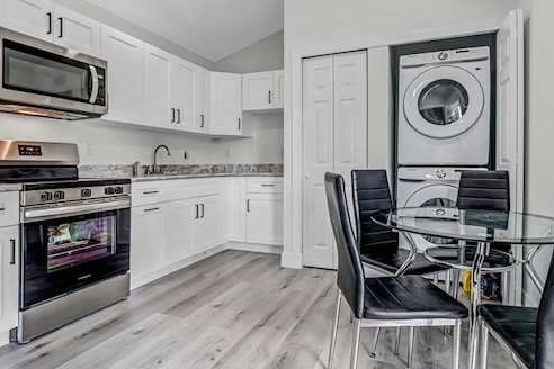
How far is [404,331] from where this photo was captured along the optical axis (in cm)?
227

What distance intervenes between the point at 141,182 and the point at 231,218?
1566 mm

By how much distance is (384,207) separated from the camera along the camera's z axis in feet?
8.48

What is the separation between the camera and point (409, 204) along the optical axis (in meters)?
3.24

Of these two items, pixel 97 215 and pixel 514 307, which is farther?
pixel 97 215

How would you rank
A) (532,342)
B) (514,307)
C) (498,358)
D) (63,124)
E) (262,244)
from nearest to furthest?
1. (532,342)
2. (514,307)
3. (498,358)
4. (63,124)
5. (262,244)

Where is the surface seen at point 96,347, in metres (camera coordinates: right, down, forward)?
(-1.02, 0.92, 2.04)

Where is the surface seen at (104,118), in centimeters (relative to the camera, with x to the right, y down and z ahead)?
(-144, -55, 301)

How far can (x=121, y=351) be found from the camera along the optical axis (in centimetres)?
199

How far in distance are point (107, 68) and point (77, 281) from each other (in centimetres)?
170

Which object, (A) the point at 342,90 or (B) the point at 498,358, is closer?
(B) the point at 498,358

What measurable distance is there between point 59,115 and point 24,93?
0.49 metres

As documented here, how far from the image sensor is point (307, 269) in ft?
11.9

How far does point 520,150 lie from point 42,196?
10.1 feet

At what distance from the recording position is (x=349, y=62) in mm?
3476

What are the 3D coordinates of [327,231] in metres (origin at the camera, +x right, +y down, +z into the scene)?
(0.50, 0.47, 3.62)

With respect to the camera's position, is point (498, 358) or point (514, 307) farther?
point (498, 358)

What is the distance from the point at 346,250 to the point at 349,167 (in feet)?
6.85

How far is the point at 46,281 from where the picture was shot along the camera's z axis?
2197 mm

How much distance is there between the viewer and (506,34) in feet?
8.52

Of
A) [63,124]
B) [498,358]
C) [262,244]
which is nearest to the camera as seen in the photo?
[498,358]

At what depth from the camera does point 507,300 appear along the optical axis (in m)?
2.59

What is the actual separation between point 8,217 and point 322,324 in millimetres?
1980
